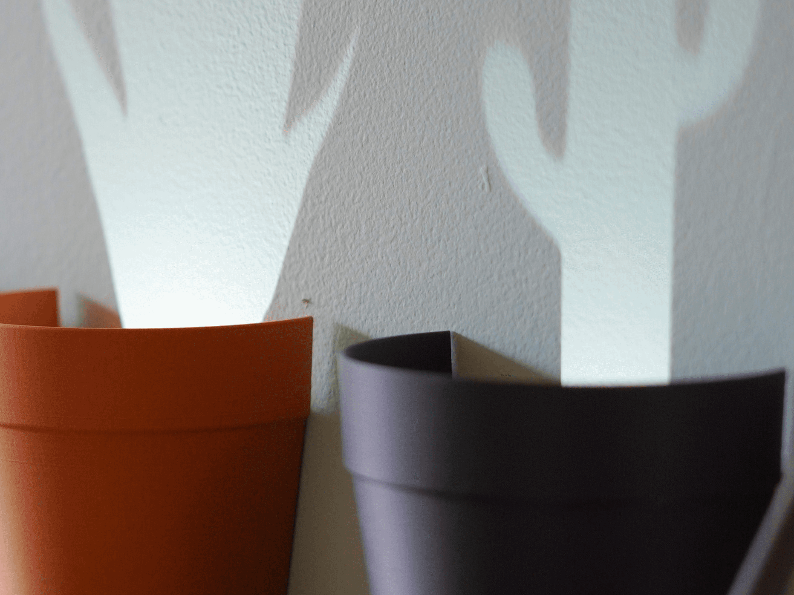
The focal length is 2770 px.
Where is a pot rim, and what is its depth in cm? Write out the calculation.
Position in the image: (556, 432)
Edges: (344, 416), (777, 447)
Size in the image = √((777 − 344)² + (447 − 416)²) = 434 px
Actual size ≈ 12.0 cm
Distance from the camera = focal length × actual size / size in the image = 2770 × 12.0 / 434 = 76.6 cm
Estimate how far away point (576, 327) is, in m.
0.841
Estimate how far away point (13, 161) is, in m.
1.017
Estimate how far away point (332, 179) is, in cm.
90.7
